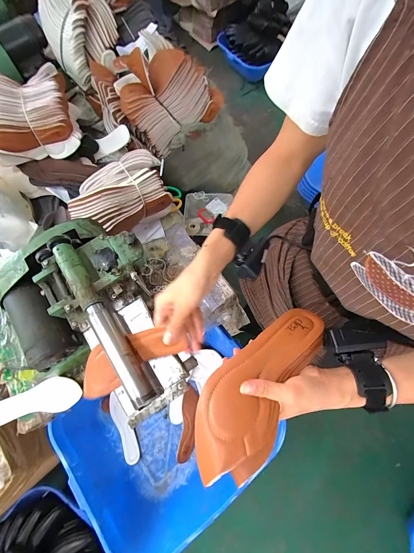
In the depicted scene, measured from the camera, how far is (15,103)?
686mm

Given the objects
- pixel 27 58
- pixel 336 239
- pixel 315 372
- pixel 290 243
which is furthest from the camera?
pixel 27 58

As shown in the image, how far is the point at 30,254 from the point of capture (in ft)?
1.60

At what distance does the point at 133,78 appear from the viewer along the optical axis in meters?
0.76

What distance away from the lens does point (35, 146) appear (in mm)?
745

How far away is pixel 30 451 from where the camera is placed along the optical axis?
2.656ft

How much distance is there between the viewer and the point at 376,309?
28.0 cm

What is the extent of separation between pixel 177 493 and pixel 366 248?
903 millimetres

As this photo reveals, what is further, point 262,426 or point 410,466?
point 410,466

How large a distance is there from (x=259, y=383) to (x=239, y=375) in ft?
0.08

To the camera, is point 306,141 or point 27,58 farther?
point 27,58

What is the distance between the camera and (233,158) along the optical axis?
123.3 cm

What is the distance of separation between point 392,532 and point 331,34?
180.2 cm

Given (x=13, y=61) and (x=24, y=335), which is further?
(x=13, y=61)

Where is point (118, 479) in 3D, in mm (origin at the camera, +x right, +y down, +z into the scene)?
(-266, 614, 746)

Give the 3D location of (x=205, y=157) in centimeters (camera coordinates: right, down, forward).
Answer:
(-0.7, -52.3, 112.4)

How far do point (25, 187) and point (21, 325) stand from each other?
49.4 cm

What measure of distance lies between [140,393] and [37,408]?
40.8 centimetres

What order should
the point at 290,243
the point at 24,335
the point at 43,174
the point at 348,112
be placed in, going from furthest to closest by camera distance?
1. the point at 43,174
2. the point at 24,335
3. the point at 290,243
4. the point at 348,112

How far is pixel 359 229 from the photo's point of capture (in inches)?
9.86

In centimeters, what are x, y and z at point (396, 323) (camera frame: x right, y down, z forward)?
(19.9, 5.0, 26.4)

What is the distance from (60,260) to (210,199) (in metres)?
0.89

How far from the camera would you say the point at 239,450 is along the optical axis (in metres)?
0.25
